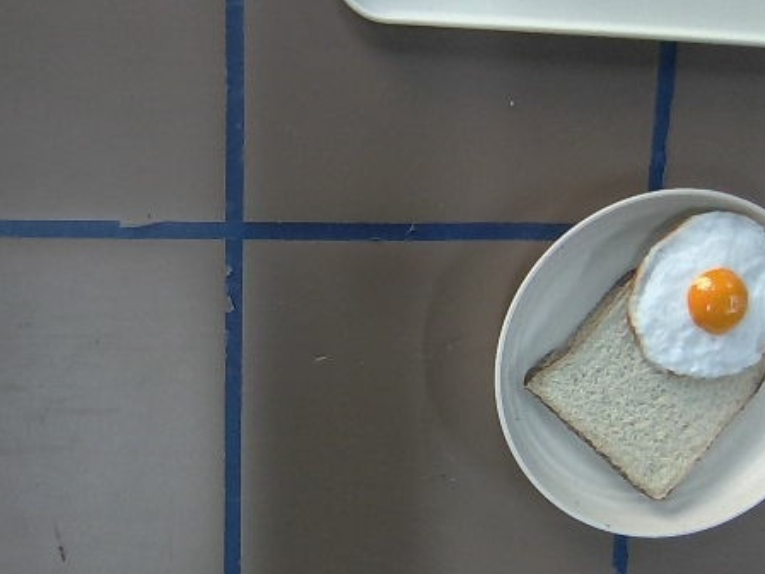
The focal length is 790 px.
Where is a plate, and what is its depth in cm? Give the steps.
Pixel: (759, 450)
Edge pixels: (654, 193), (654, 537)
Span in the image = 537 - 193 = 344 px
Physical span ≈ 20.0 cm
Distance = focal length × physical span / span in the image = 790 × 20.0 / 344 = 45.9 cm
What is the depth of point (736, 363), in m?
0.450
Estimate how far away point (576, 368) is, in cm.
45.4
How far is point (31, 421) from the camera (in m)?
0.468
